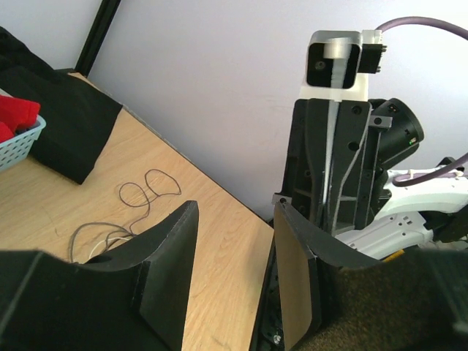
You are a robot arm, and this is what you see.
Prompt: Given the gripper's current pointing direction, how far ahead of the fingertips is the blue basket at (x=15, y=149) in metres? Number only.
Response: 0.231

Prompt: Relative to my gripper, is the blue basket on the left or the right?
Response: left

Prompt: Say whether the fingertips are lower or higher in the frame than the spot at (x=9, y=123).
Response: lower

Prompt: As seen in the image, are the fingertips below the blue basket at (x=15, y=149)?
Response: yes

